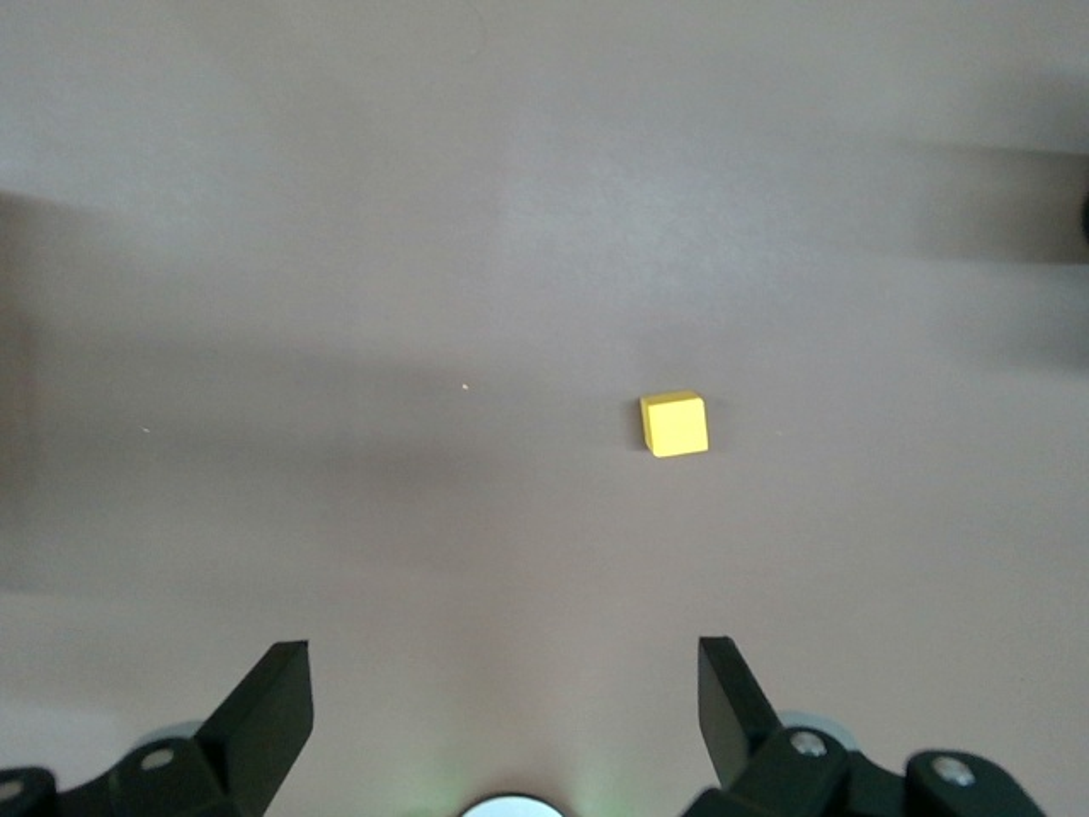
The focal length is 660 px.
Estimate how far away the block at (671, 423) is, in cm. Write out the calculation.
Actual size ≈ 5.5 cm
Edges: (643, 428), (704, 419)
Size in pixels = √((704 − 643)² + (428 − 419)²) = 62 px
Depth = focal length × actual size ÷ size in pixels = 660 × 5.5 ÷ 62 = 58.5 cm
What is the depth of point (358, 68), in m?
0.58
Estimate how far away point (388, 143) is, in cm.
58.9
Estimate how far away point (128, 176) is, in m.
0.59
